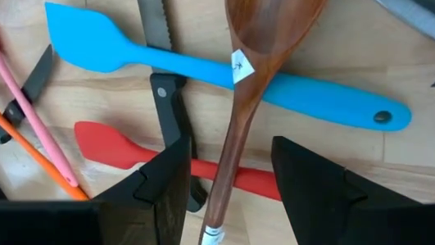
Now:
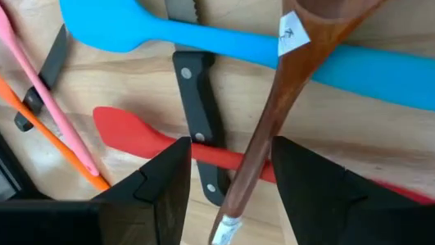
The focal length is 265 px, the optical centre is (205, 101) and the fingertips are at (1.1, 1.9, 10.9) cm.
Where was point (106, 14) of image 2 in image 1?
[91, 39]
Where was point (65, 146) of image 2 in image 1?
[44, 157]
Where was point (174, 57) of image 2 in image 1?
[151, 78]
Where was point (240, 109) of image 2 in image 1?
[208, 124]
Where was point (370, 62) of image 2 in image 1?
[303, 88]
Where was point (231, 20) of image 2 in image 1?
[200, 49]
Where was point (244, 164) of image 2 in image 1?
[219, 172]
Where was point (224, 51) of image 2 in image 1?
[194, 75]
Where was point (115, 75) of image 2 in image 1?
[97, 92]
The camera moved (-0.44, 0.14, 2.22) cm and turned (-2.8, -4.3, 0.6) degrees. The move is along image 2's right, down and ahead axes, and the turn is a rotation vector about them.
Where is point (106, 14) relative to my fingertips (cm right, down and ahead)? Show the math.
Same point in image 1: (91, 39)
Lens distortion: small
Corrected for the turn = (91, 39) rotated by (2.8, 4.3, -0.6) degrees = (112, 28)
Parallax in y = 28 - 14 = 14 px
Pixels from centre = 28 - 101 = -73 px
Depth = (focal length × move down - pixels from centre × move ahead) / parallax = (265 × 0.14 - (-73) × 2.22) / 14 = (37.1 - (-162.06)) / 14 = 199.16 / 14 = 14.2 cm
Right of the camera = (x - centre x) × depth / focal length = (106 - 205) × 14.2 / 265 = -5.3 cm
Down from the camera = (y - centre y) × depth / focal length = (14 - 101) × 14.2 / 265 = -4.7 cm
From the fingertips = (right, down, depth) - fingertips = (-5.3, -4.7, 14.2) - (1.1, 1.9, 10.9) = (-6.4, -6.6, 3.3) cm
Would closing now pinch that exact spot? no
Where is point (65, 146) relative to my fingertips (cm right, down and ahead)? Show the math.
Same point in image 1: (44, 157)
Lens distortion: small
Corrected for the turn = (44, 157) rotated by (2.8, 4.3, -0.6) degrees = (72, 143)
Parallax in x = 72 - 65 = 7 px, too small to triangulate
Depth by eye ≈ 27.7 cm
Right of the camera = (x - centre x) × depth / focal length = (65 - 205) × 27.7 / 265 = -14.6 cm
Down from the camera = (y - centre y) × depth / focal length = (146 - 101) × 27.7 / 265 = 4.7 cm
From the fingertips = (right, down, depth) - fingertips = (-14.6, 4.7, 27.7) - (1.1, 1.9, 10.9) = (-15.7, 2.8, 16.8) cm
Would closing now pinch that exact spot? no
